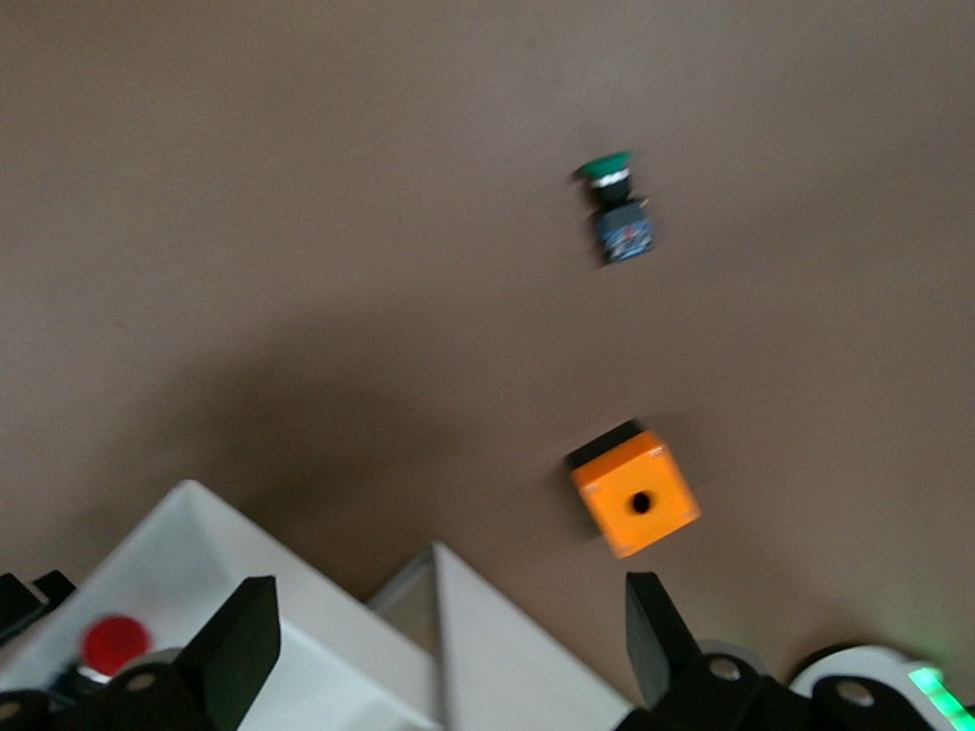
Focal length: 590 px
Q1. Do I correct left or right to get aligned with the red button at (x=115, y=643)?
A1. left

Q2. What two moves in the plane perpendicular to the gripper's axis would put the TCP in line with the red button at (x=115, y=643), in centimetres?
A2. left 21.1 cm, down 12.4 cm

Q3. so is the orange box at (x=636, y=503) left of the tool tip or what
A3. no

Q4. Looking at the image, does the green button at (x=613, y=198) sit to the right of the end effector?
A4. yes

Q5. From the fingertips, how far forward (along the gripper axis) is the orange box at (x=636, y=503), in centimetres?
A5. 31.9 cm

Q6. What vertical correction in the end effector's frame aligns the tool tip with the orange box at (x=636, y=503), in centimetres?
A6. down 9.1 cm

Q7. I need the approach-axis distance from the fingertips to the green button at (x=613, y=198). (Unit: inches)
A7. 12.3 in

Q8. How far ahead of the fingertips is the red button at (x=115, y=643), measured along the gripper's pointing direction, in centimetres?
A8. 17.1 cm

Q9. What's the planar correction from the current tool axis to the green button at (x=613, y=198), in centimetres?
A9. right 10.8 cm, up 15.6 cm

